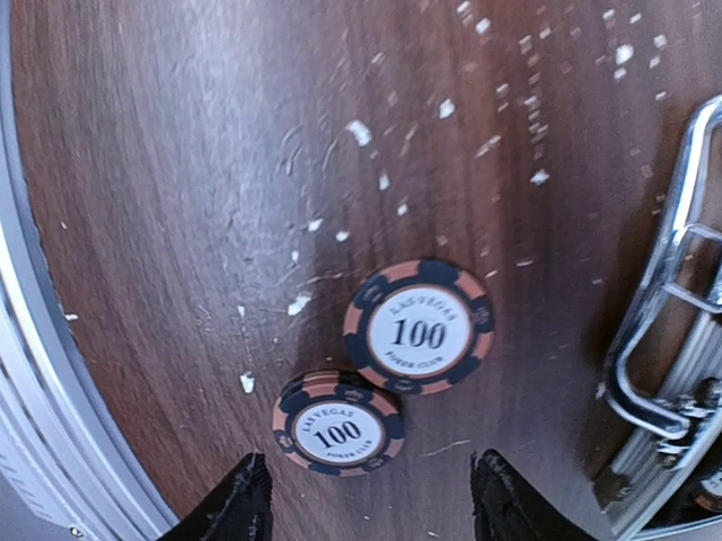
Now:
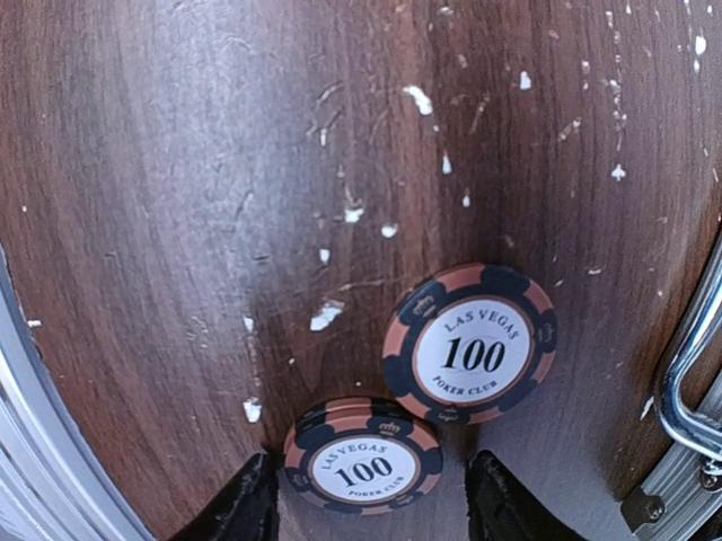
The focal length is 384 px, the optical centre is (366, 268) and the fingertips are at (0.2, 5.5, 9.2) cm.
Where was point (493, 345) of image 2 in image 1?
[434, 326]
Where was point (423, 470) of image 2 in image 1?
[387, 435]
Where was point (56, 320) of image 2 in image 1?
[91, 313]
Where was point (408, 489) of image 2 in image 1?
[377, 453]
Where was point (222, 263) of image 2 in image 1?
[220, 264]
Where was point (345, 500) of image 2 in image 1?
[325, 461]
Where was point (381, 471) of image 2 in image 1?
[352, 434]
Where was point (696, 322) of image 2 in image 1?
[636, 308]
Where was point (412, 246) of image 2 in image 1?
[361, 246]
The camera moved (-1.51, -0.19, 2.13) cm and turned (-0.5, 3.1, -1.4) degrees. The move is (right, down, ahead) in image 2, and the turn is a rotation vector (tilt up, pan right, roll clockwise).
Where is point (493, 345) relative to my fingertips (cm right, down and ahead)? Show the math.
In image 1: (434, 326)
Lens distortion: small
With the camera's turn undone = (434, 326) rotated by (0.5, -3.1, 1.4) degrees = (411, 324)
Disparity in x = 411 - 493 = -82 px
Pixels from centre = 411 - 366 = 45 px
Depth = (focal length × move right - pixels from centre × move ahead) / disparity = (384 × (-1.51) - 45 × 2.13) / (-82) = (-579.84 - 95.85) / (-82) = -675.69 / (-82) = 8.2 cm
Right of the camera ≈ 2.9 cm
Down from the camera ≈ 1.8 cm
Offset = (right, down, depth) - fingertips = (2.9, 1.8, 8.2) - (0.2, 5.5, 9.2) = (2.7, -3.7, -1.0) cm
Between the fingers? no
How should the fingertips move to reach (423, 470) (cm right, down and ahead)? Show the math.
In image 1: (387, 435)
Lens distortion: large, but it mostly cancels out here
With the camera's turn undone = (387, 435) rotated by (0.5, -3.1, 1.4) degrees = (362, 431)
Disparity in x = 362 - 423 = -61 px
Pixels from centre = 362 - 366 = -4 px
Depth = (focal length × move right - pixels from centre × move ahead) / disparity = (384 × (-1.51) - (-4) × 2.13) / (-61) = (-579.84 - (-8.52)) / (-61) = -571.32 / (-61) = 9.4 cm
Right of the camera ≈ 1.6 cm
Down from the camera ≈ 5.5 cm
Offset = (right, down, depth) - fingertips = (1.6, 5.5, 9.4) - (0.2, 5.5, 9.2) = (1.4, 0.0, 0.2) cm
Between the fingers? yes
